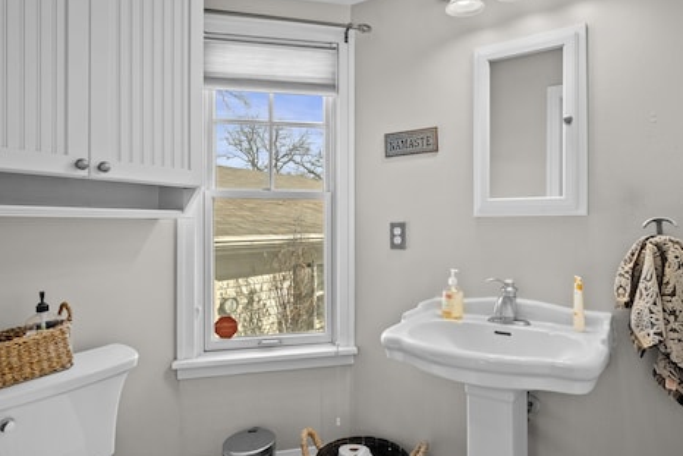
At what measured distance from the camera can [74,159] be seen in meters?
1.58

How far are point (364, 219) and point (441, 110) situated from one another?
2.08ft

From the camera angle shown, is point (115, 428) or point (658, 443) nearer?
point (658, 443)

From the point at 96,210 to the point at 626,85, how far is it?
1885 millimetres

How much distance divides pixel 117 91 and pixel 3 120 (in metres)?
0.37

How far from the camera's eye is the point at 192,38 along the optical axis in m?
1.91

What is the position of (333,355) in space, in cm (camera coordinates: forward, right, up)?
(229, -3, -61)

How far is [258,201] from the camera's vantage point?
7.62ft

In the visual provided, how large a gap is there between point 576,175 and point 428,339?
0.82 metres

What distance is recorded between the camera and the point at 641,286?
1.39 meters

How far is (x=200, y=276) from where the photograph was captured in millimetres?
2233

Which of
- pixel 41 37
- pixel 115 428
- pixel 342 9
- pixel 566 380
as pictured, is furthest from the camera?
pixel 342 9

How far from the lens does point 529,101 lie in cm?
178

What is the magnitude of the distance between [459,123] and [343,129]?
1.96ft

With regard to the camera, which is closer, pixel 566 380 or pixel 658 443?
pixel 566 380

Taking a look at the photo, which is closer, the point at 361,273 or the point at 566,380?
the point at 566,380

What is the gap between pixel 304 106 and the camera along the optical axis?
2342 mm

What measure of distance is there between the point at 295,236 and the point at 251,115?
0.62 m

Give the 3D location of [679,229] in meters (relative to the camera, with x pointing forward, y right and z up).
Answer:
(1.46, 1.12, 0.00)

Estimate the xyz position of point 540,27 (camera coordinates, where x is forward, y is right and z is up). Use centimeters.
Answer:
(174, 77, 78)

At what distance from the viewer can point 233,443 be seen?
203 centimetres

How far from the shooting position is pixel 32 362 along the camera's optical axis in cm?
154

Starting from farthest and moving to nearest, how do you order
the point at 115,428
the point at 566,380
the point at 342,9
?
the point at 342,9 → the point at 115,428 → the point at 566,380
